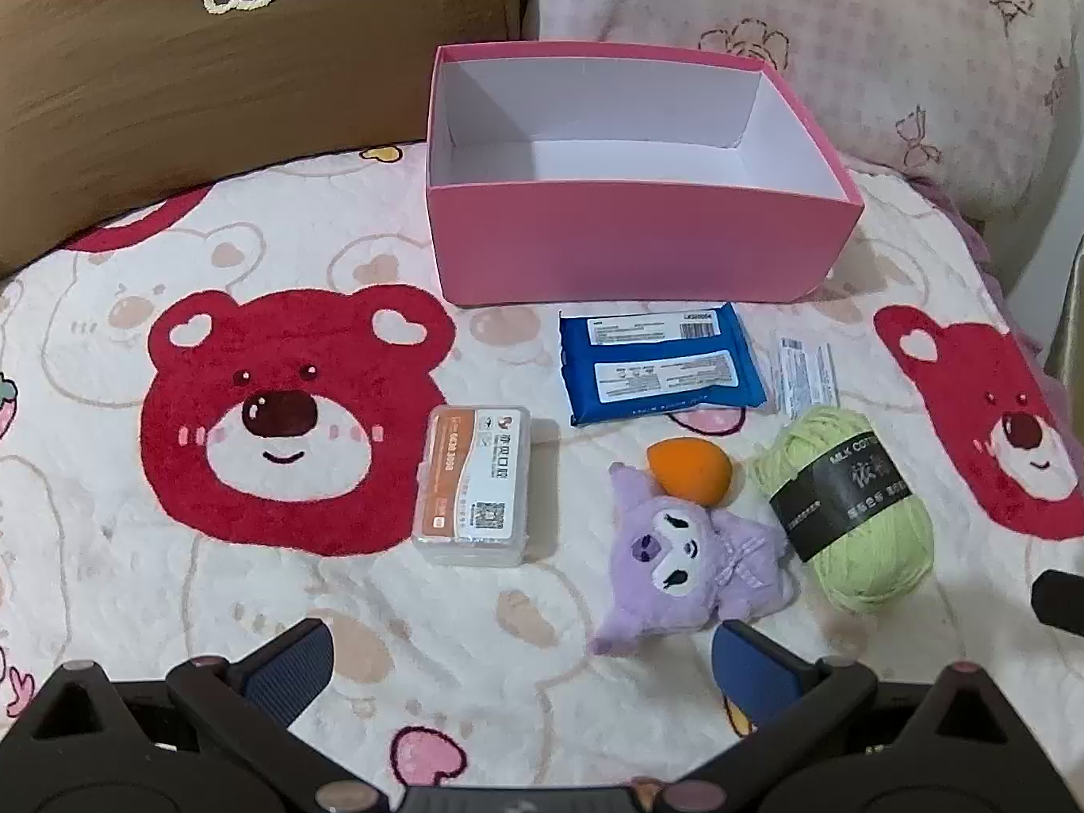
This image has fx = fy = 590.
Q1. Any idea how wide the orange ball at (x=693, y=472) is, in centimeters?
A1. 5.2 cm

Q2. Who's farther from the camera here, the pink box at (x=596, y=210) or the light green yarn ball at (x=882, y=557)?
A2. the pink box

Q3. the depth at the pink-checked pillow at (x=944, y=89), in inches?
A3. 15.2 in

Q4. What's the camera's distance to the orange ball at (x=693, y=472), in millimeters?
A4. 328 mm

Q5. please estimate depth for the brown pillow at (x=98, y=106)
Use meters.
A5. 0.361 m

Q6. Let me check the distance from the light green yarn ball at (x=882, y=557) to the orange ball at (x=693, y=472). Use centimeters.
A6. 11.9 cm

